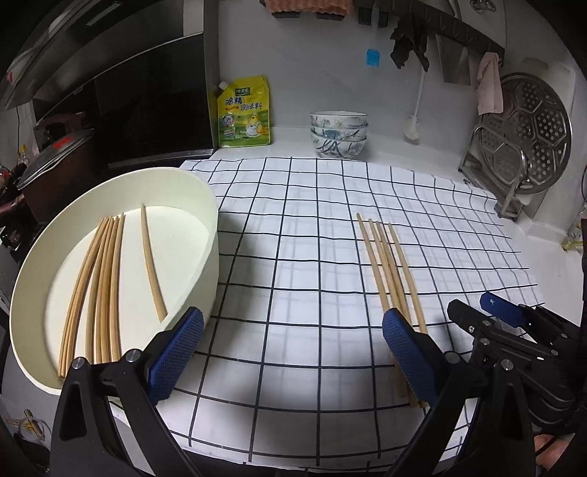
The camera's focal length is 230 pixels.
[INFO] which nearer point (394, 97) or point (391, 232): point (391, 232)
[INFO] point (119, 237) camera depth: 9.0 in
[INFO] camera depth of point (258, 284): 8.9 in
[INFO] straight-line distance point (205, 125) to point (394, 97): 17.6 in
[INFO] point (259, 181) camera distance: 14.1 in
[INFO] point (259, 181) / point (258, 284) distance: 7.8 in
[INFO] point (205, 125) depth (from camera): 16.8 in
